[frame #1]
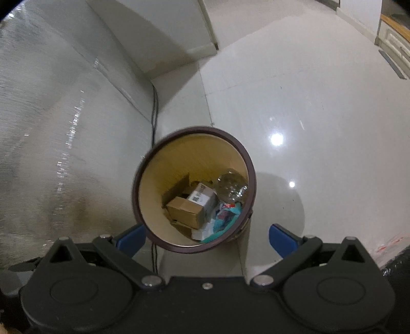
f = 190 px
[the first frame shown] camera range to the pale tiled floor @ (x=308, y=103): 0.613m
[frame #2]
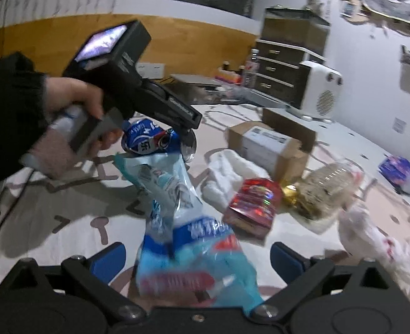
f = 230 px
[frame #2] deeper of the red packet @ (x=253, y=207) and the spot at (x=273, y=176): the spot at (x=273, y=176)
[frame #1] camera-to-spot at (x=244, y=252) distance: 0.512m
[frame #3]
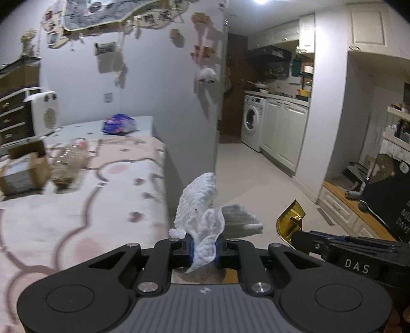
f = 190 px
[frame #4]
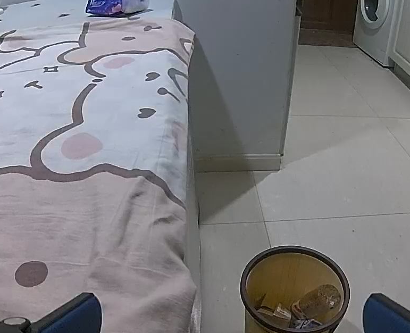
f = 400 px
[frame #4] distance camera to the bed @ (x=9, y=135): 0.402m
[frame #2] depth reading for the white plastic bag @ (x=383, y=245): 0.203m
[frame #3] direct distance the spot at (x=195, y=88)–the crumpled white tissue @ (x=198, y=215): 1.075m
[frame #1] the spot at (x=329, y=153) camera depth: 0.531m
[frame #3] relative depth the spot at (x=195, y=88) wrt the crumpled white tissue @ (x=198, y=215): 0.893m
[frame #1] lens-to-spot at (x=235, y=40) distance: 0.865m
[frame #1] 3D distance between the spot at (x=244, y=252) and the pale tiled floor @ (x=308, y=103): 0.573m
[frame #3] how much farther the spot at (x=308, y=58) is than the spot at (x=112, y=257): 1.507m
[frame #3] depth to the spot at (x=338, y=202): 1.378m
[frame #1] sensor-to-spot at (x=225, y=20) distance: 0.999m
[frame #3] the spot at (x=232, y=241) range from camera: 0.104m
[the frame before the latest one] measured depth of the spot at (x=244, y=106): 2.922m
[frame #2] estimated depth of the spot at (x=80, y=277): 0.068m
